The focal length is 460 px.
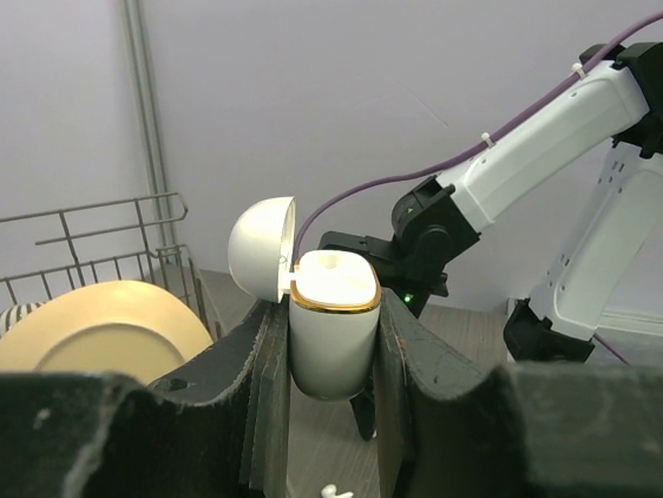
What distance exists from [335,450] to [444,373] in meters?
0.491

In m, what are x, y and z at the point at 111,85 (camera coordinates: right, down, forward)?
(-0.403, -0.300, 0.847)

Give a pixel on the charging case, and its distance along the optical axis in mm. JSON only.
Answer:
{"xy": [333, 336], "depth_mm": 106}

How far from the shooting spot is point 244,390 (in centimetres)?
7.3

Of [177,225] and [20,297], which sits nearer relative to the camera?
[20,297]

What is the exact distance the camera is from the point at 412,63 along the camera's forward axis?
726mm

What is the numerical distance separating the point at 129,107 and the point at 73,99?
124mm

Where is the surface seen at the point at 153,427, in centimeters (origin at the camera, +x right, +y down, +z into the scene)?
(-1.7, 1.7, 4.4)

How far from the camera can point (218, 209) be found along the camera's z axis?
3.131ft

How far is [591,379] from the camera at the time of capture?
0.034 m

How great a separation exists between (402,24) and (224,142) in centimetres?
39.4

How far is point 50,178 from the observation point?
0.761 meters

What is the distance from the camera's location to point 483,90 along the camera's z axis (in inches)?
27.78

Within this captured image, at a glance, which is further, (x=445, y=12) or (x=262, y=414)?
(x=445, y=12)

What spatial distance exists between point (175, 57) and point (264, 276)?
888mm

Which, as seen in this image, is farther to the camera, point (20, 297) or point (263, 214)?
point (20, 297)

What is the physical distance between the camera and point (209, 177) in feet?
3.072

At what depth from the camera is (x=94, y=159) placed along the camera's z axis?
0.835 meters
